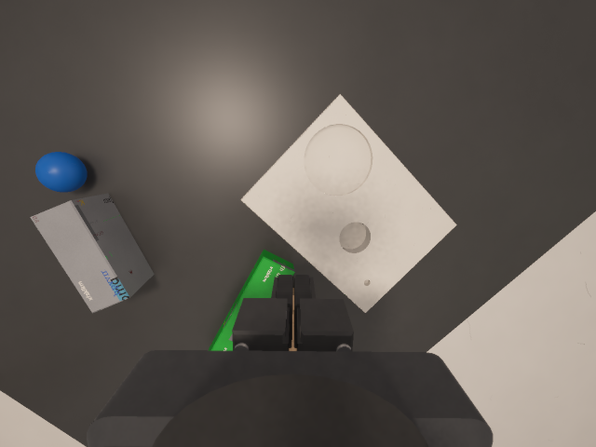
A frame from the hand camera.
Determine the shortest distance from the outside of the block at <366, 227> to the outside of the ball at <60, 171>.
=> about 3.9 in
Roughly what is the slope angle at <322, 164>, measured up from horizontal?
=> about 0°
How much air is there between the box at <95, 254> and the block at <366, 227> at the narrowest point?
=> about 3.3 in
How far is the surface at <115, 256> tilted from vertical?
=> about 0°
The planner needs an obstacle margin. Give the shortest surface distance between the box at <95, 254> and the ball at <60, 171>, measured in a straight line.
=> about 0.3 in
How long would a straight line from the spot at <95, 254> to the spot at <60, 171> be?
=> about 2.1 in
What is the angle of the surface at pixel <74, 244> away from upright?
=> about 90°
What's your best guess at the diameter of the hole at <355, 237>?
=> about 0.9 in
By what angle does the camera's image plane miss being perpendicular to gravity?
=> about 13°
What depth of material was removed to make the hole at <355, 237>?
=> about 0.4 in
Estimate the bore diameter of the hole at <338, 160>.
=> about 1.8 in
